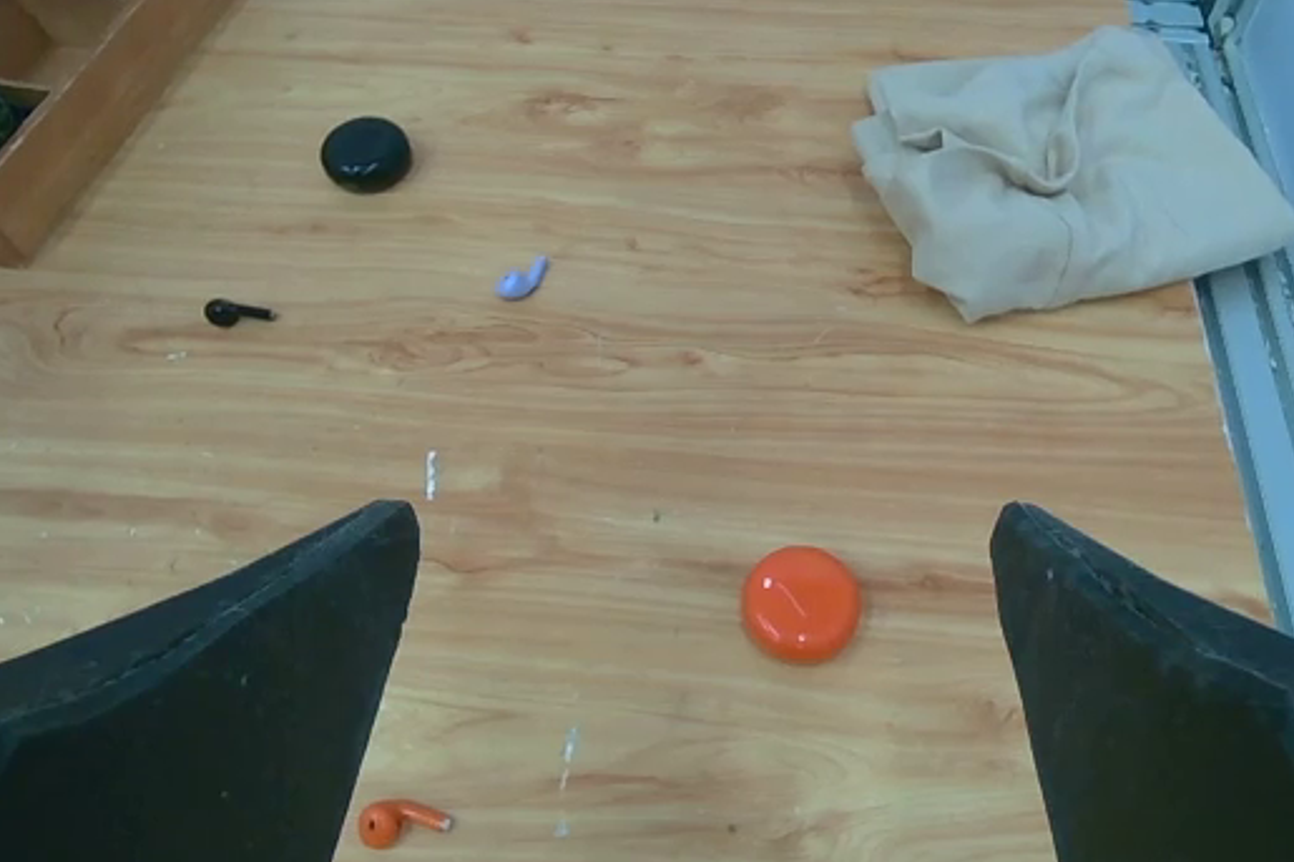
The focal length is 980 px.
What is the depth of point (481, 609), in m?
0.417
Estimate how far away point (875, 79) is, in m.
0.578
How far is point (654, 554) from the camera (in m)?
0.432
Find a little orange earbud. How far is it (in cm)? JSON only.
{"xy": [385, 820], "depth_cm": 36.3}
